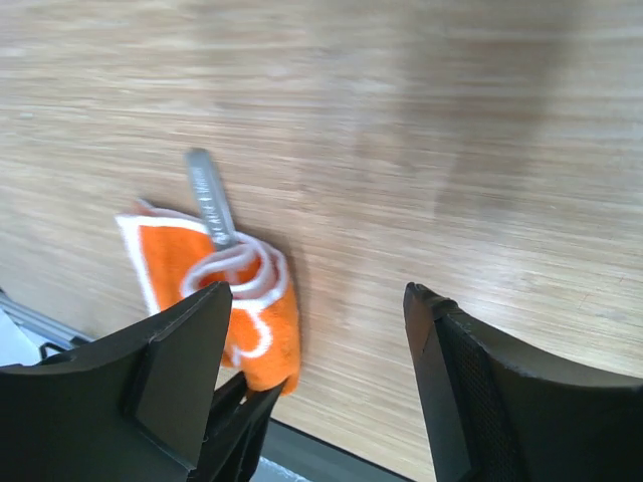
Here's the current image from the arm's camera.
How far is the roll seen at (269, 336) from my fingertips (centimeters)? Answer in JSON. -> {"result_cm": 8.1}
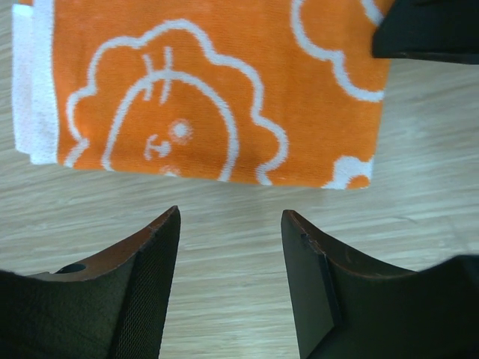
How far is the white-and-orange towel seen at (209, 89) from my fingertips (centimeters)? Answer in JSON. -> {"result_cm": 8.8}
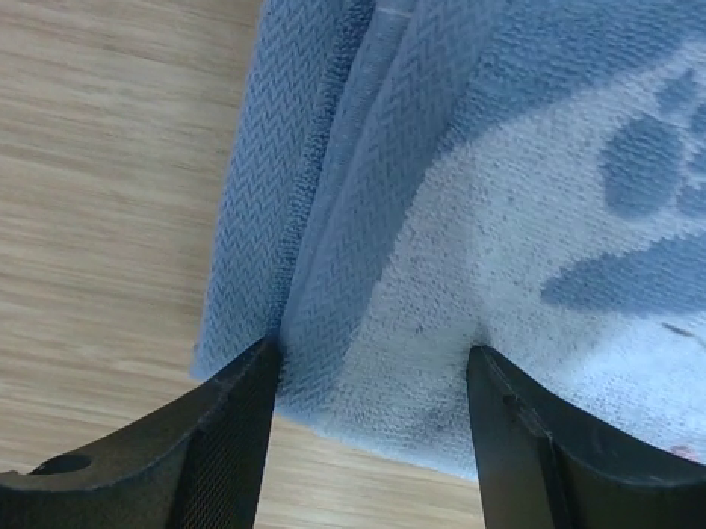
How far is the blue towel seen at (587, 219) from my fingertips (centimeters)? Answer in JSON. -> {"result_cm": 6.0}
